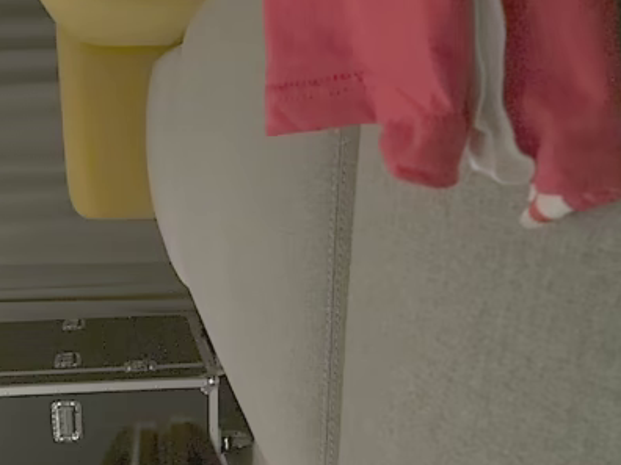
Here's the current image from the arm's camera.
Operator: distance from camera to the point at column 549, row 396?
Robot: 208 mm
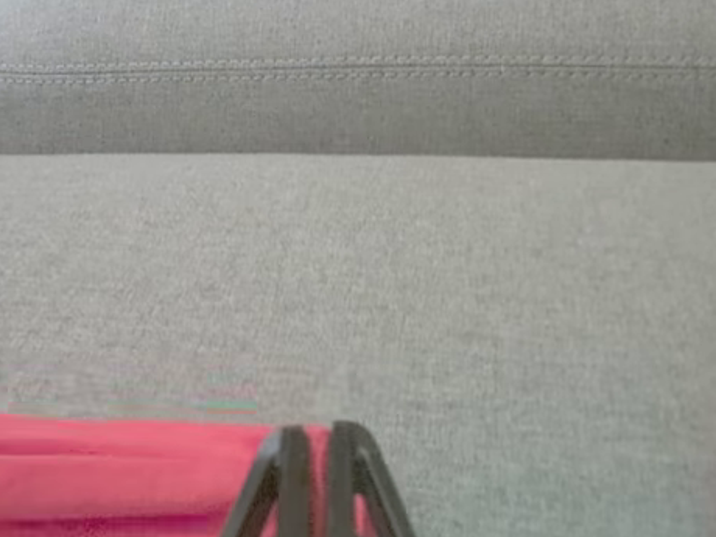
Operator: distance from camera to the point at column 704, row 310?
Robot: 208 mm
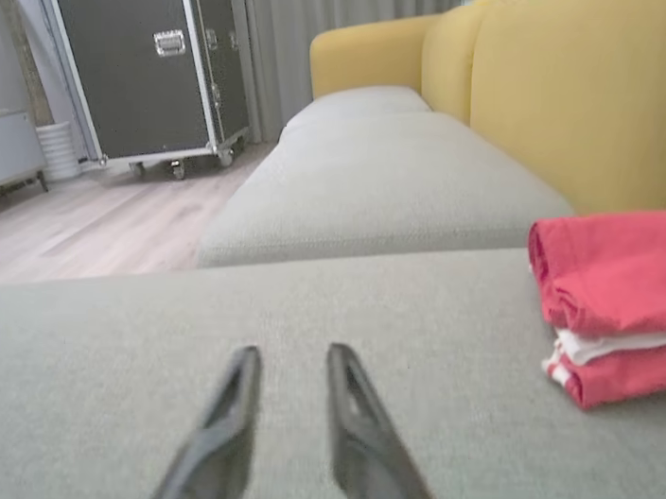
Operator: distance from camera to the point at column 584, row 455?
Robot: 207 mm
